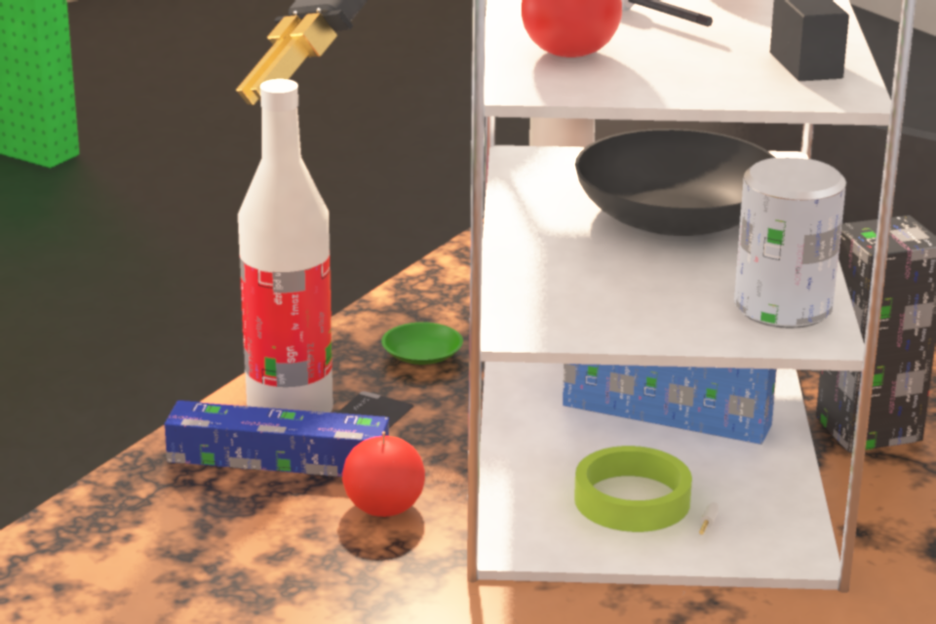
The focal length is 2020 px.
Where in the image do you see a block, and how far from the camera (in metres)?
(810,38), 1.407 metres

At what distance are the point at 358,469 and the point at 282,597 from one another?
129 millimetres

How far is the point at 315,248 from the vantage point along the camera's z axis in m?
1.690

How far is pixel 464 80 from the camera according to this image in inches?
179.61

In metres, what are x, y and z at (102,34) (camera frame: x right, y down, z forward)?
(-0.873, -0.664, 4.822)

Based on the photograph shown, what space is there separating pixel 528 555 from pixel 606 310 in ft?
0.666

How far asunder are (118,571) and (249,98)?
43.3 centimetres

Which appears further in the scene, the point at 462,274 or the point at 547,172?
the point at 462,274

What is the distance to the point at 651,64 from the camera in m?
1.449

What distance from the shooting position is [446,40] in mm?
4807

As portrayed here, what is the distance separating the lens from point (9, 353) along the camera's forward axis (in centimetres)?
336.5

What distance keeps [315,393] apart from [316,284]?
10.4 cm

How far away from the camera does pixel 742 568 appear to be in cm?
154.9

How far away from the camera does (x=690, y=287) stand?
1557mm

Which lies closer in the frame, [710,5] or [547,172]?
[710,5]

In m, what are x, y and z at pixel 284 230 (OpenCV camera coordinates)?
(-0.152, -0.067, 1.670)

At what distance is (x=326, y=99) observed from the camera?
4.443 meters

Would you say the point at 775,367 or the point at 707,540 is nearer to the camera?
the point at 775,367
